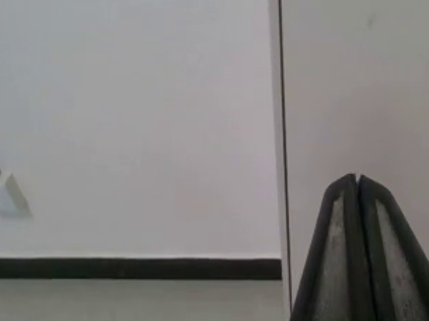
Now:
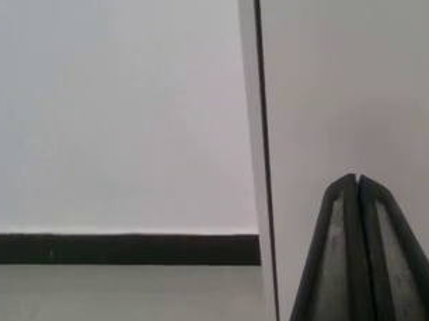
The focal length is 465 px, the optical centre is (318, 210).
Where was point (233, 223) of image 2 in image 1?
[255, 250]
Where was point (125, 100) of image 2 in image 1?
[187, 172]
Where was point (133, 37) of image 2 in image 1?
[197, 136]
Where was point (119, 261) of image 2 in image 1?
[172, 277]
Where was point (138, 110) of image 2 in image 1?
[195, 178]
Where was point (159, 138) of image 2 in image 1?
[208, 195]
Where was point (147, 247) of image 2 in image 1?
[194, 267]
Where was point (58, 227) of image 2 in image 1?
[129, 253]
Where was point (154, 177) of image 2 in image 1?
[203, 220]
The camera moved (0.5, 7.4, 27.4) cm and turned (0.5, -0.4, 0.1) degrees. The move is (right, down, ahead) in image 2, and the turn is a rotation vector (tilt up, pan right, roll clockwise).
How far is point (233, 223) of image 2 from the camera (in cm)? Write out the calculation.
Match in image 1: (255, 250)
Lens distortion: small
Corrected for the turn = (255, 250) rotated by (-0.5, 0.4, -0.1) degrees = (258, 254)
Disparity in y = 254 − 223 = 31 px
Pixels from centre = 254 − 210 = 44 px
Depth = (focal length × move down − pixels from centre × move ahead) / disparity = (465 × 7.4 − 44 × 27.4) / 31 = (3441 − 1205.6) / 31 = 2235.4 / 31 = 72.1 cm
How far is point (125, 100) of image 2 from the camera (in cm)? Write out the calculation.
Match in image 1: (187, 172)
Lens distortion: small
Corrected for the turn = (187, 172) rotated by (-0.5, 0.4, -0.1) degrees = (191, 176)
Disparity in y = 176 − 100 = 76 px
Pixels from centre = 176 − 210 = -34 px
Depth = (focal length × move down − pixels from centre × move ahead) / disparity = (465 × 7.4 − (-34) × 27.4) / 76 = (3441 − (-931.6)) / 76 = 4372.6 / 76 = 57.5 cm
